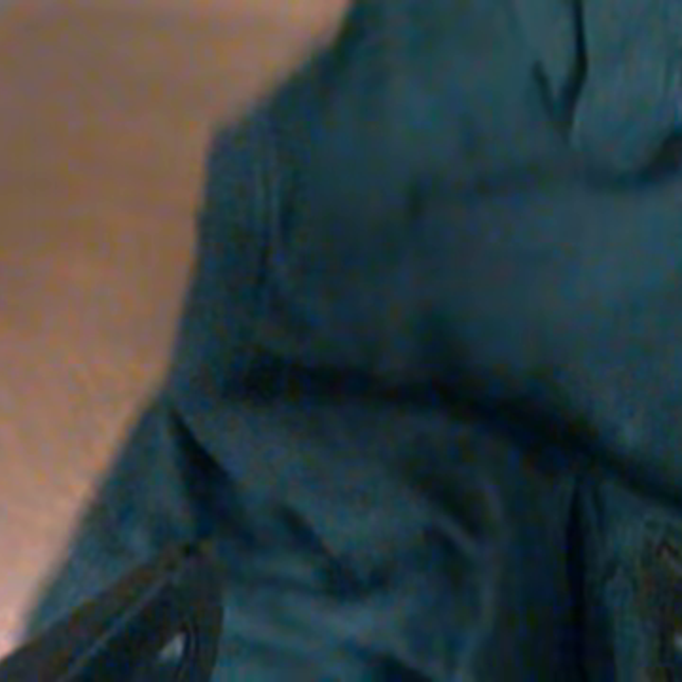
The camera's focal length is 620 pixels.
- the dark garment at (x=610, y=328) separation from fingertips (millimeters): 89
